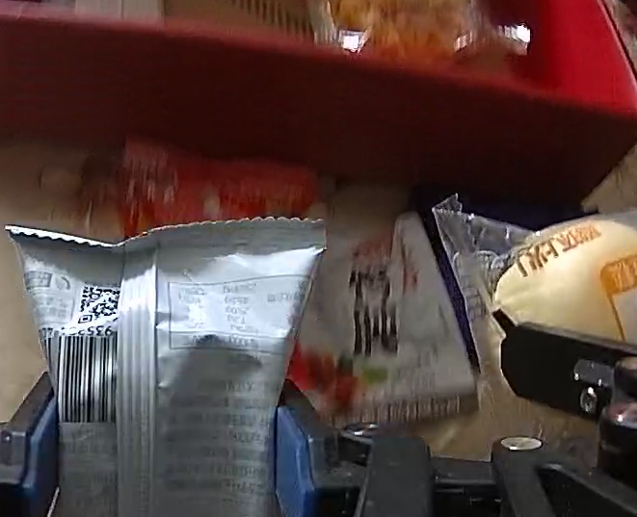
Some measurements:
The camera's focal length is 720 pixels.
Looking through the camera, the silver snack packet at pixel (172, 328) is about 13.4 centimeters away.
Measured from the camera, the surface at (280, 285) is 14.7 centimeters away.
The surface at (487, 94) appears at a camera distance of 25.0 centimeters.
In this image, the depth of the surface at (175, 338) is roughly 13.3 centimeters.
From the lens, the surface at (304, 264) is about 15.1 centimeters away.
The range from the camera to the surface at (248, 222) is 15.4 centimeters.
